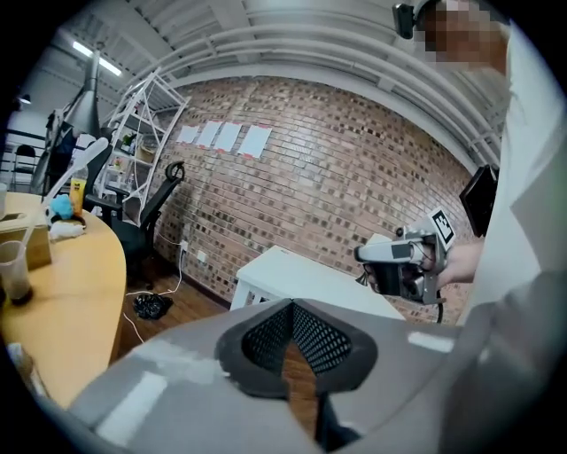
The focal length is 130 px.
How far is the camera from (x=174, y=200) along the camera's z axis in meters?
1.137

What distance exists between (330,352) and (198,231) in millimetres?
1358

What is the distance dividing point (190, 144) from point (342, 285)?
186.2 cm

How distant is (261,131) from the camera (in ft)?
3.284

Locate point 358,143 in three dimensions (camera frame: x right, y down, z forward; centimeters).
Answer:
(58.3, -72.9, 91.0)

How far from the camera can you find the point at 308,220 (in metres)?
0.990

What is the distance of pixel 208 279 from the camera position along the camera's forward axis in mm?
1115

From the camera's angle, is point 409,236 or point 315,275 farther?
point 315,275

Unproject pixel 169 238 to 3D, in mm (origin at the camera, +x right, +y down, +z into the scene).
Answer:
(-1262, 70, 1162)

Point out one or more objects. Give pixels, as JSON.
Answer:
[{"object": "office chair", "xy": [156, 208]}]

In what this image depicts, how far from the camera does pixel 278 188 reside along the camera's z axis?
100.7 centimetres

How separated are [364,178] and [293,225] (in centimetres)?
67.1

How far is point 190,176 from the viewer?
43.48 inches

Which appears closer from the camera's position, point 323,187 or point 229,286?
point 323,187

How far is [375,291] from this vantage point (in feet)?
0.690

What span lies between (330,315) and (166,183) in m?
1.152

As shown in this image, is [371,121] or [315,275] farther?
[371,121]

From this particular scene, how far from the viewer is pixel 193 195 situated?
1104mm
